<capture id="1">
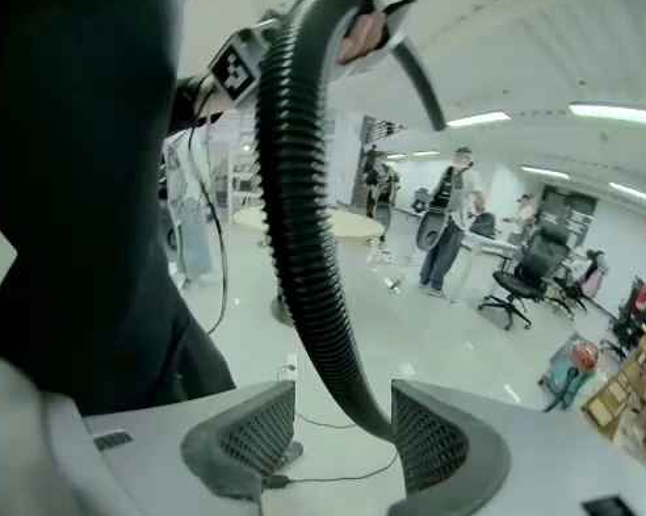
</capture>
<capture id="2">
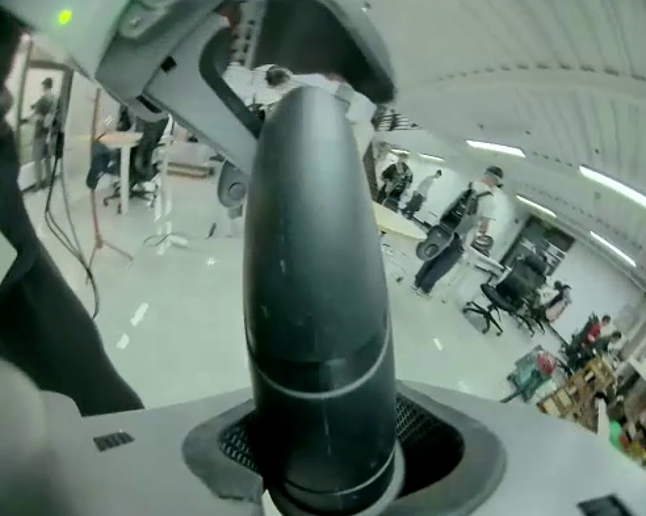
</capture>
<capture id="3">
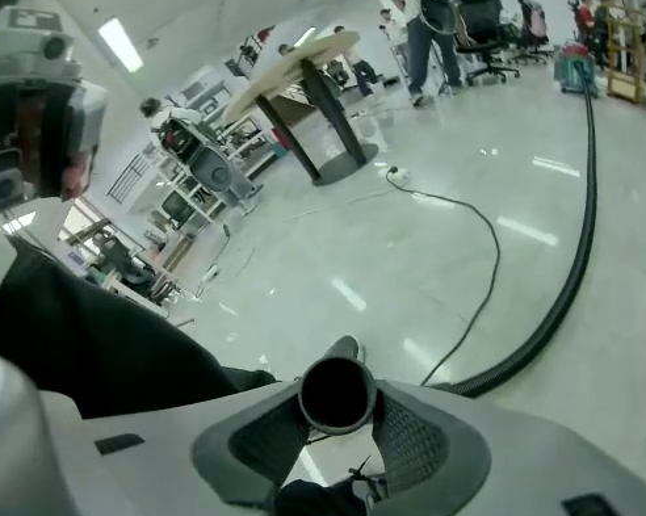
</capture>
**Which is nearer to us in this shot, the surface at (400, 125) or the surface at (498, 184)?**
Pretty sure it's the surface at (498, 184).

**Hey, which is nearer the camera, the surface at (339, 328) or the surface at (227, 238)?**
That would be the surface at (339, 328).

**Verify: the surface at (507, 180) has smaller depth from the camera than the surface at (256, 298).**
yep

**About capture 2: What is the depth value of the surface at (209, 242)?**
Maybe 1.79 m.

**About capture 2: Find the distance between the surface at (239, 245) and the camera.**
Roughly 1.90 m.

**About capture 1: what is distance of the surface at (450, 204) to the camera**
That's 1.80 m.

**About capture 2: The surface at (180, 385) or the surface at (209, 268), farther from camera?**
I'd go with the surface at (209, 268).

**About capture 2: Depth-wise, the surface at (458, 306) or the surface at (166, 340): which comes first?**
The nearer one is the surface at (166, 340).

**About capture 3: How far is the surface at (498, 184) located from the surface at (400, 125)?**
It comes to 1.29 m.

